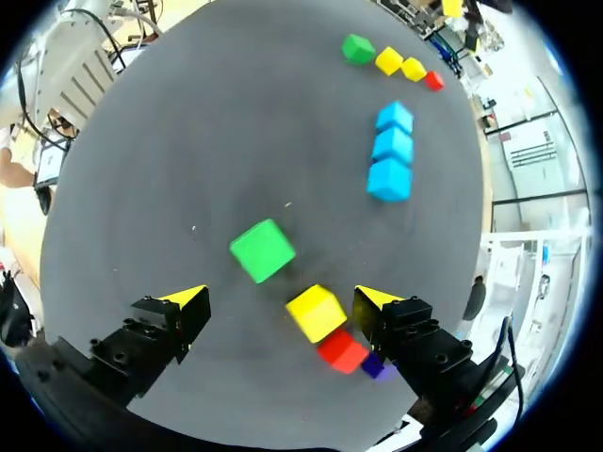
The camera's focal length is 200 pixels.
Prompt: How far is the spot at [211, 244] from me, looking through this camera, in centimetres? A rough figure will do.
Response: Relative to the camera, the spot at [211, 244] sits at a depth of 14 cm.

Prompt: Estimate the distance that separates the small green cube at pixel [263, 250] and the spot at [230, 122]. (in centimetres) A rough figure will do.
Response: The Euclidean distance from the small green cube at pixel [263, 250] to the spot at [230, 122] measures 11 cm.

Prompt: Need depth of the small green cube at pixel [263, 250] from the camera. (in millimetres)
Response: From where the picture was taken, the small green cube at pixel [263, 250] is about 122 mm away.

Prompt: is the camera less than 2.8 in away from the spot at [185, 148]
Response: nope

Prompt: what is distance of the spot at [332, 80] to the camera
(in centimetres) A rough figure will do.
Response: The camera is separated from the spot at [332, 80] by 18 cm.

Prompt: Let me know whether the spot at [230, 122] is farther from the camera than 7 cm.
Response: yep

